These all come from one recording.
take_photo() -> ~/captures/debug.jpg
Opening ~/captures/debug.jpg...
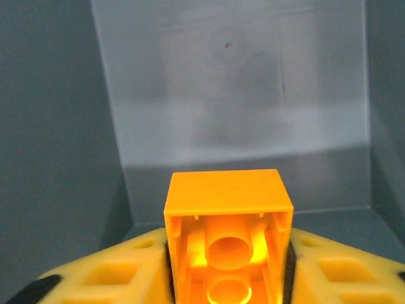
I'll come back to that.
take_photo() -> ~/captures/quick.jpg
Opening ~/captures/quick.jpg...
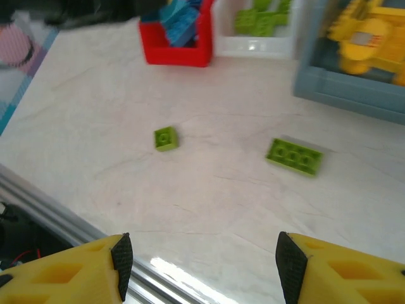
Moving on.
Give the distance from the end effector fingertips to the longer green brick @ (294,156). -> approximately 0.254 m
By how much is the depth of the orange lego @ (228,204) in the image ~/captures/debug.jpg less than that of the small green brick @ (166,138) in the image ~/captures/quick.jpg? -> 0.325 m
